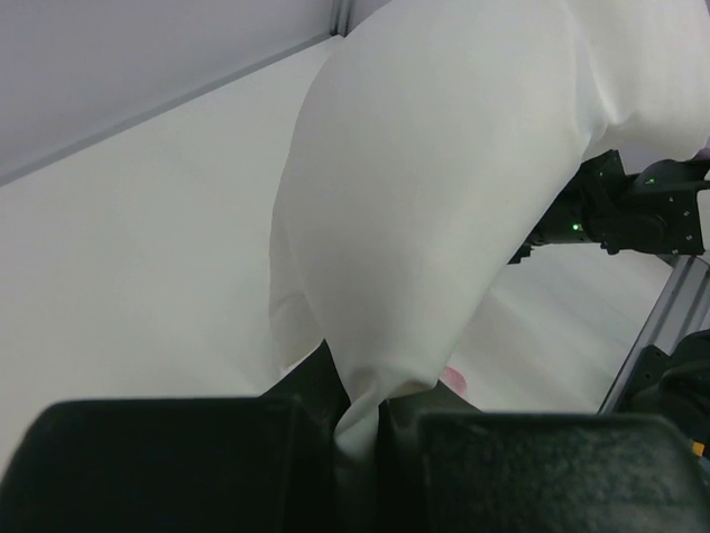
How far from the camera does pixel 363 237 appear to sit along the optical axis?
87 mm

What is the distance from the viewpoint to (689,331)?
0.586m

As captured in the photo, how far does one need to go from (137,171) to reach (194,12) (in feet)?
0.785

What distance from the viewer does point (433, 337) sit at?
0.259ft

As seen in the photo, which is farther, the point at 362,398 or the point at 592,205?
the point at 592,205

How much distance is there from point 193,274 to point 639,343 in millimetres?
571

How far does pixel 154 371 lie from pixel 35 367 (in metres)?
0.112

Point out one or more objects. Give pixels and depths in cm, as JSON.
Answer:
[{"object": "bra", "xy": [423, 199], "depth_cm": 8.3}]

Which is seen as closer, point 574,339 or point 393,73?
point 393,73

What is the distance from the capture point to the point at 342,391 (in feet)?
0.274

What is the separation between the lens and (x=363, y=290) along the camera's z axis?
0.085 metres

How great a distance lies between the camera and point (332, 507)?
65 mm

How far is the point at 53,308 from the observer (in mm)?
466

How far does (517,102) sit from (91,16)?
608mm

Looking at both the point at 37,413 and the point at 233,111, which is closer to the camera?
the point at 37,413

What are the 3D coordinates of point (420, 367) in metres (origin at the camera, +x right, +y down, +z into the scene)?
(0.012, 0.018, 0.078)

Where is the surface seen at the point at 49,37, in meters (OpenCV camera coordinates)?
(-0.346, -0.259, 0.497)

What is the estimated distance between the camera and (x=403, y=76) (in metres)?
0.090
